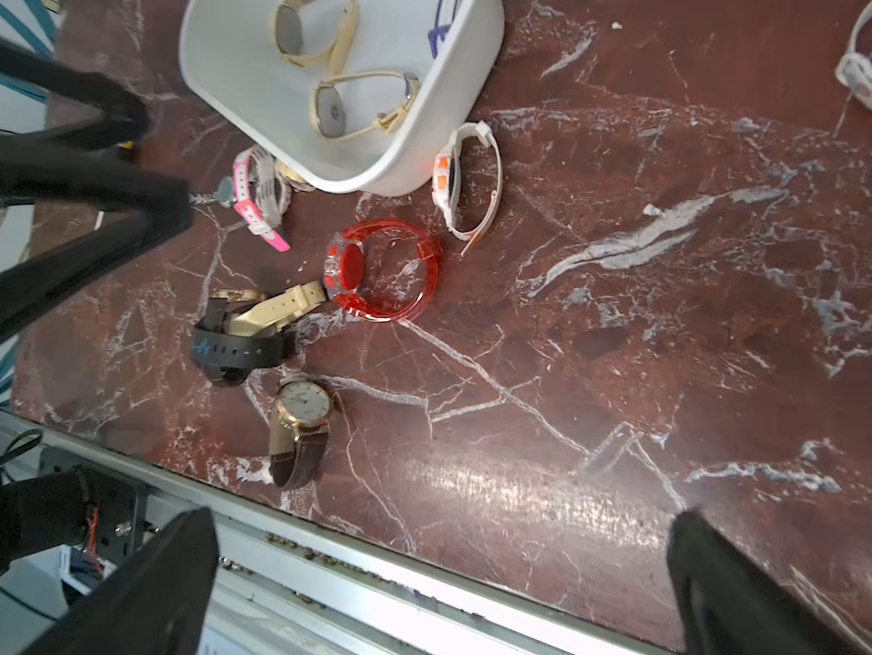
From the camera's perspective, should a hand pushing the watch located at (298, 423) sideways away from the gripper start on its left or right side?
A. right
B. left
A
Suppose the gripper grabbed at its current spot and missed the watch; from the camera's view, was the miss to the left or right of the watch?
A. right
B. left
A
